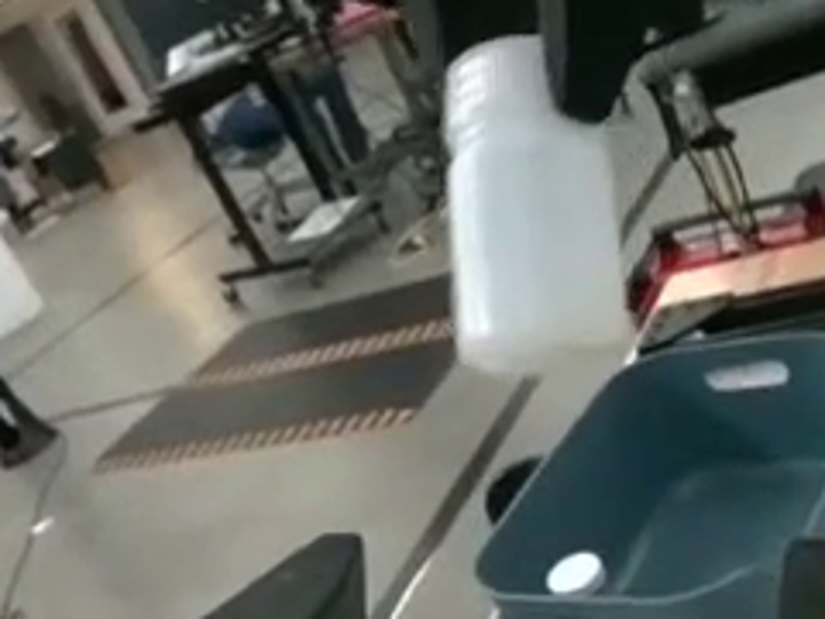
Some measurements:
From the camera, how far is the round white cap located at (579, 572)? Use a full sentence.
The camera sees the round white cap located at (579, 572) at a depth of 508 millimeters.
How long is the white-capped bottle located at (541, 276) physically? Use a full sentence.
The overall length of the white-capped bottle located at (541, 276) works out to 64 millimeters.
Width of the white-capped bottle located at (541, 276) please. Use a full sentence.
Width-wise, the white-capped bottle located at (541, 276) comes in at 31 millimeters.
